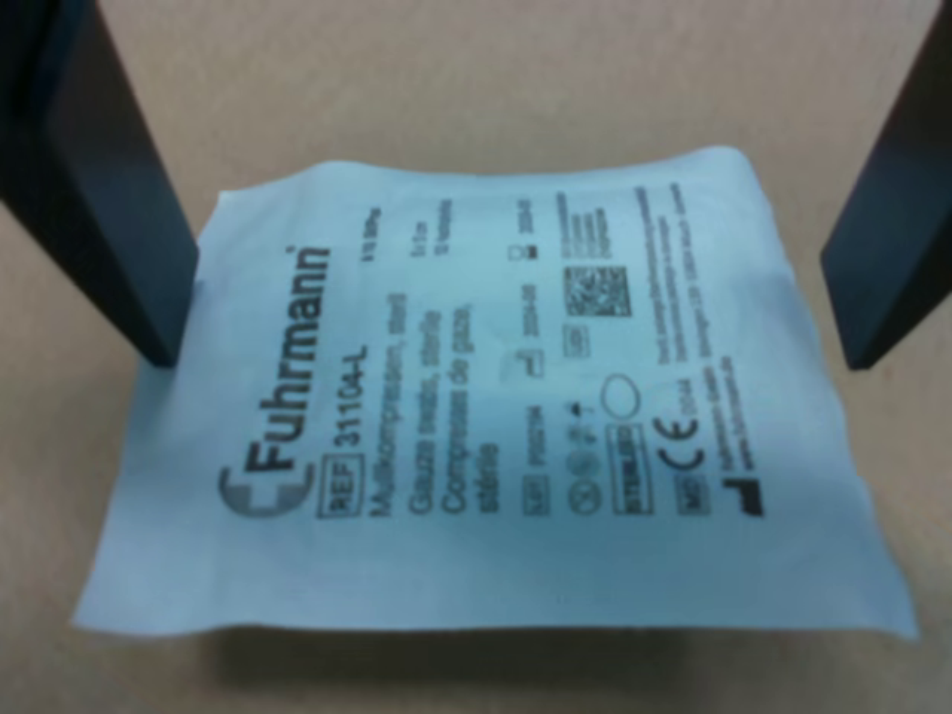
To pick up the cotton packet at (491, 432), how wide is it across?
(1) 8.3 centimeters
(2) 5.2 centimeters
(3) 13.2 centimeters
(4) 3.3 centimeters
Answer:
1
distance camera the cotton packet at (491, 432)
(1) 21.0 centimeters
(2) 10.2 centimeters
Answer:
2
